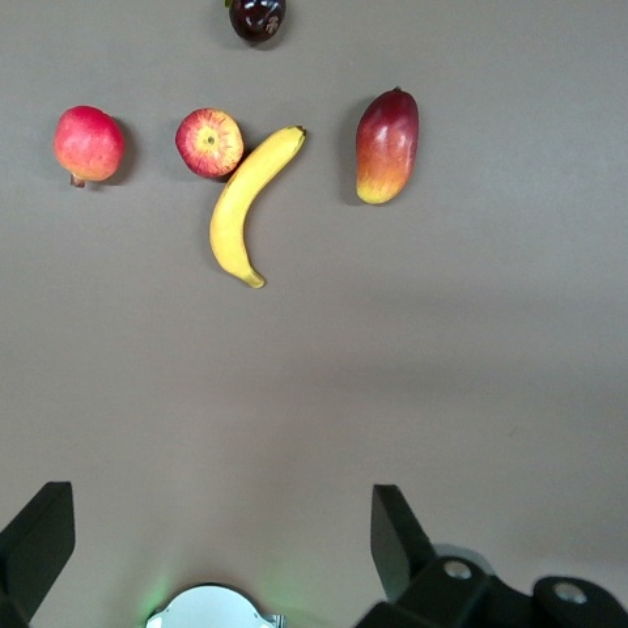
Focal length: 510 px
Input: If the goal is to get the apple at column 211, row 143 farther from the photo's vertical midline, should I tap its left or right side?
Output: right
Input: To tow the apple closer to the centre of the photo, which side of it should the rope be tied to, left or right?
Output: right
